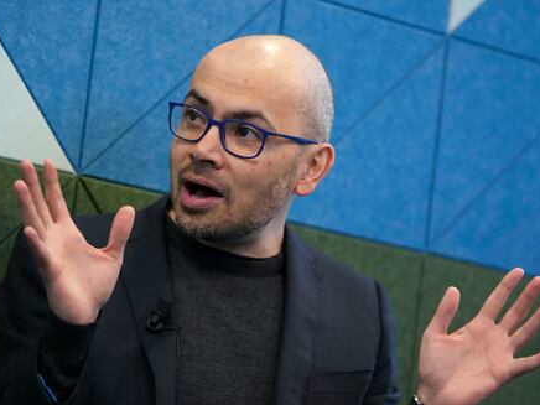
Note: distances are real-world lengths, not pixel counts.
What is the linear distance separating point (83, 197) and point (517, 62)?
4.83ft

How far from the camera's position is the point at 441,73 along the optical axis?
2856 mm

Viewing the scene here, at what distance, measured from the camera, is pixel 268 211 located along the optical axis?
222cm

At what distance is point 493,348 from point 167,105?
1.09 metres

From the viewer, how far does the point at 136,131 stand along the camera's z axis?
247cm

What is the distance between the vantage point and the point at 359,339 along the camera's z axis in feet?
7.55

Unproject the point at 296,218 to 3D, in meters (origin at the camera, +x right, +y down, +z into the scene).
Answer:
(0.08, 0.05, 2.67)

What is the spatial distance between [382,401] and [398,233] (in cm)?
66

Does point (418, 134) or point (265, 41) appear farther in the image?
point (418, 134)

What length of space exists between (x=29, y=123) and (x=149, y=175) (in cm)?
35

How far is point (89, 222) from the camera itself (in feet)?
7.12

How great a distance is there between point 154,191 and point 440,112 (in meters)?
0.95

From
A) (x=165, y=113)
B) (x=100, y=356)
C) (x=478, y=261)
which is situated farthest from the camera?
(x=478, y=261)

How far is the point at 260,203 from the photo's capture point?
7.21 feet

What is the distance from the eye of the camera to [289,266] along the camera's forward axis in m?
2.28

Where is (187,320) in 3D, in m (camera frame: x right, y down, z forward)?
(-0.19, 0.27, 2.13)

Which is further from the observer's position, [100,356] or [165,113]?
[165,113]

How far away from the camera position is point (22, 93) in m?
2.32

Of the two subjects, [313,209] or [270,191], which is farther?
[313,209]

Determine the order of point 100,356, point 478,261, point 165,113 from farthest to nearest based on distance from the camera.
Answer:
point 478,261 > point 165,113 > point 100,356

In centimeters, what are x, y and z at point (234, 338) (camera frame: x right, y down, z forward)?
(-8, 32, 215)

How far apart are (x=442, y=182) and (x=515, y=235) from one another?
1.08 feet

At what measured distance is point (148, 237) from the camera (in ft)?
7.20
